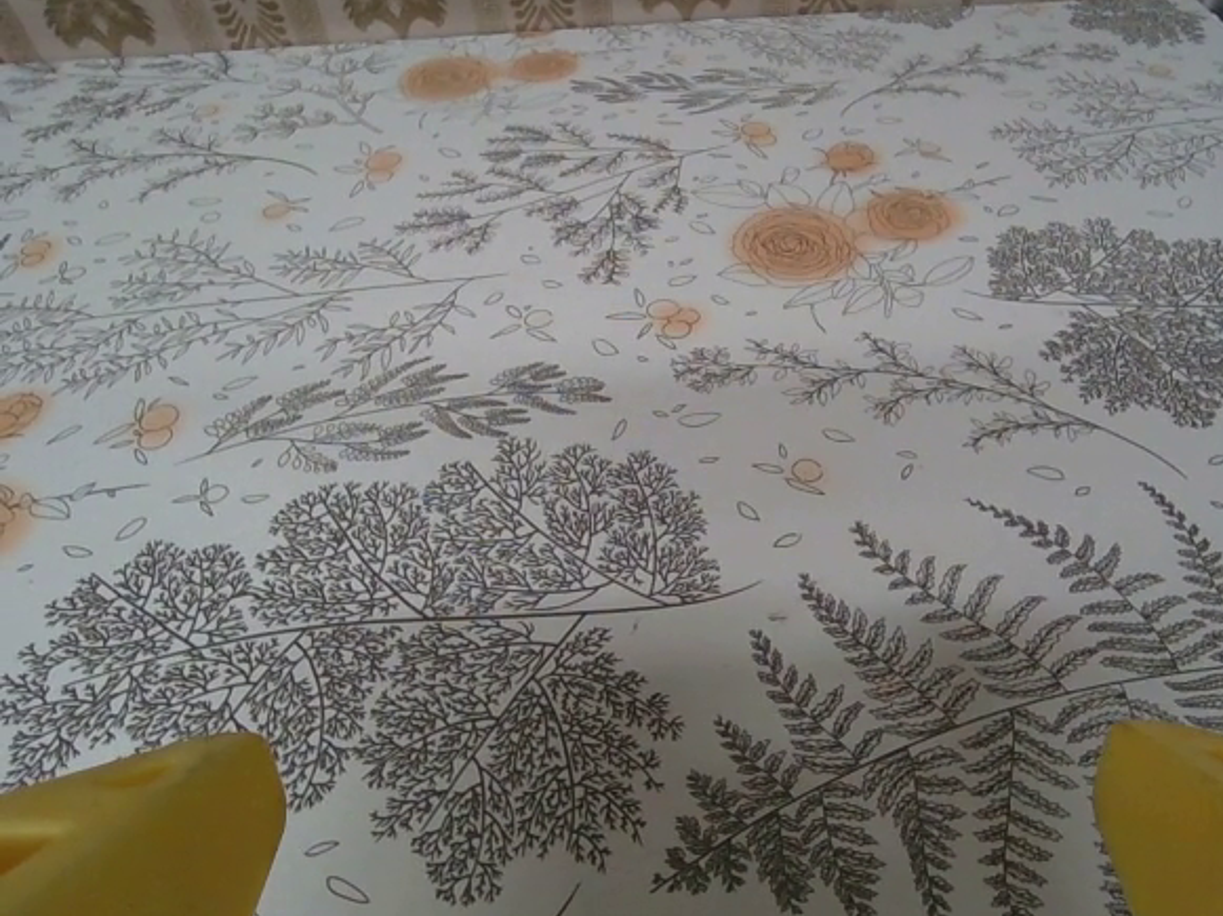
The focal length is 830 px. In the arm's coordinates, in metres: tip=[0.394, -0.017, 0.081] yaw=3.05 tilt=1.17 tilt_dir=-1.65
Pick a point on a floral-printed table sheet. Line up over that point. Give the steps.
Floral-printed table sheet: at (685, 455)
Spot straight below the gripper: (701, 911)
Offset right in the picture ≈ 0.000 m
Offset up in the picture ≈ 0.103 m
Picture right, in the arm's axes = (cos(yaw), sin(yaw)) = (cos(3.05), sin(3.05)) = (-0.996, 0.091)
Picture up, in the arm's axes = (-sin(yaw), cos(yaw)) = (-0.091, -0.996)
Move = offset right · picture right + offset up · picture up = 0.000 · (-0.996, 0.091) + 0.103 · (-0.091, -0.996) = (-0.009, -0.103) m
Target = tip + move = (0.394, -0.017) + (-0.009, -0.103) = (0.385, -0.120) m
Distance to move = √((-0.009)² + (-0.103)²) = 0.103 m
Lined up to begin with (within 0.02 m)? 0.103 ≥ 0.02, so no
